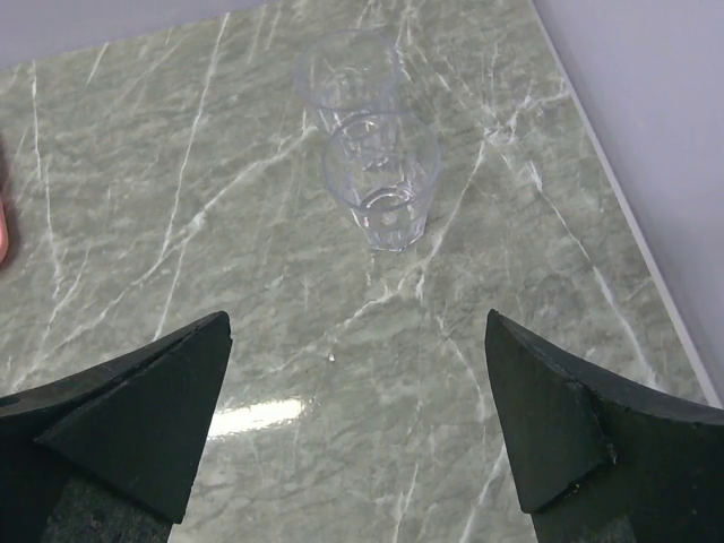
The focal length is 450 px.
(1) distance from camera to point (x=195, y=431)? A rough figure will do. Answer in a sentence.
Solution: I'd estimate 0.12 metres.
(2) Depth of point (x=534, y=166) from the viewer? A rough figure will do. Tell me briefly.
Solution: Around 0.39 metres.
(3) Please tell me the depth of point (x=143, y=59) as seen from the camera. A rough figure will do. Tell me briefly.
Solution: Estimated at 0.50 metres.
